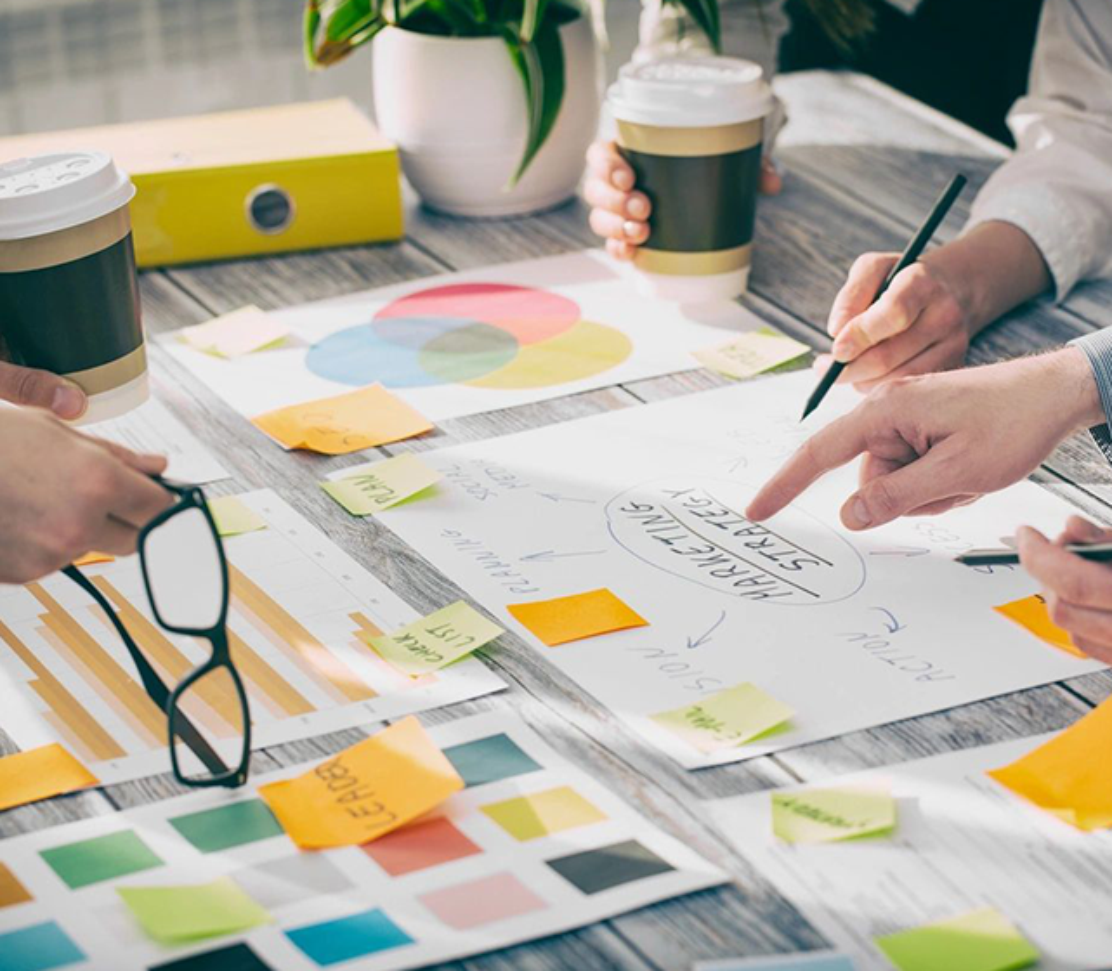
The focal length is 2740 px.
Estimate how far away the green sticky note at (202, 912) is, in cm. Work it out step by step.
Opposite edges: (133, 919), (262, 907)
Real size ~ 5.1 cm
Size in pixels = sqrt((262 - 133)**2 + (919 - 907)**2) = 130 px
Distance from the camera = focal length * real size / size in pixels = 2740 * 5.1 / 130 = 107.5 cm
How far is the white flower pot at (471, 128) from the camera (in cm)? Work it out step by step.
Opposite edges: (374, 112), (598, 112)
Real size ~ 13.2 cm
Size in pixels = 598 - 374 = 224 px
Distance from the camera = focal length * real size / size in pixels = 2740 * 13.2 / 224 = 161.5 cm
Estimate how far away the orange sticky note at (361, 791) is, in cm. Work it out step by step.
Opposite edges: (283, 831), (444, 754)
Real size ~ 7.4 cm
Size in pixels = sqrt((444 - 283)**2 + (831 - 754)**2) = 178 px
Distance from the camera = focal length * real size / size in pixels = 2740 * 7.4 / 178 = 113.9 cm
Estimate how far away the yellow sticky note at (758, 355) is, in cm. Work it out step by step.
Opposite edges: (695, 356), (808, 348)
Real size ~ 6.1 cm
Size in pixels = sqrt((808 - 695)**2 + (356 - 348)**2) = 113 px
Distance from the camera = focal length * real size / size in pixels = 2740 * 6.1 / 113 = 147.9 cm
